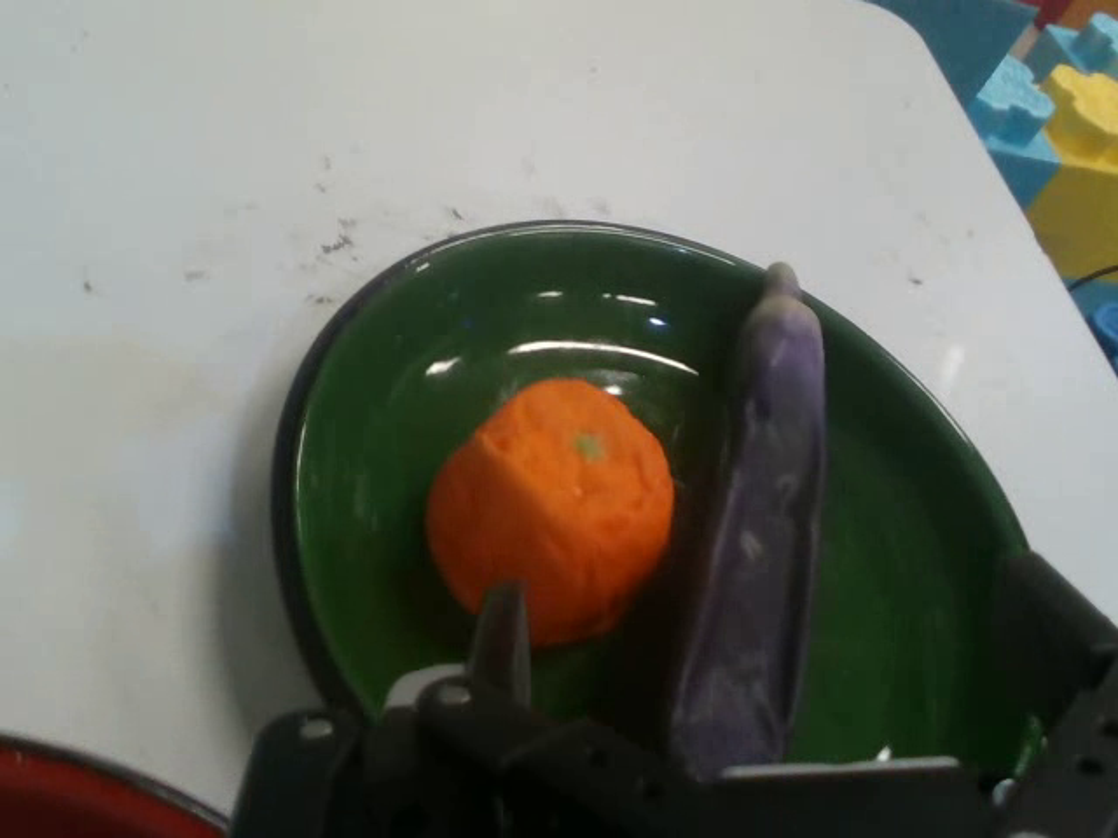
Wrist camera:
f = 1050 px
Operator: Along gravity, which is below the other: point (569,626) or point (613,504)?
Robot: point (569,626)
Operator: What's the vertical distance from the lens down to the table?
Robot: 0.249 m
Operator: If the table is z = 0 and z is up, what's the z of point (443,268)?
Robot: 0.030 m
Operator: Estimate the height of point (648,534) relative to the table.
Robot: 0.045 m
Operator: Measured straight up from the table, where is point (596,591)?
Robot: 0.032 m
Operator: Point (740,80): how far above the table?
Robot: 0.000 m
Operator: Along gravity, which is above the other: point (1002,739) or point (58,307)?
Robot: point (1002,739)
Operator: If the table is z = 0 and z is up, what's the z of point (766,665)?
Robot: 0.039 m
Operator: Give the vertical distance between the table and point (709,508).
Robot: 0.035 m
